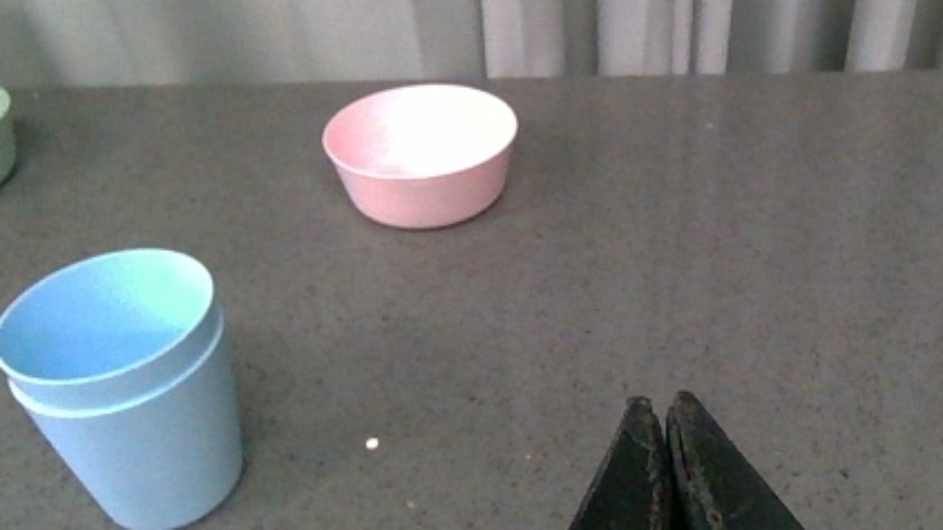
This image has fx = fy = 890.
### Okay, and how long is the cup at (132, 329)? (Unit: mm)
114 millimetres

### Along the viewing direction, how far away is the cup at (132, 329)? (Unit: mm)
375 millimetres

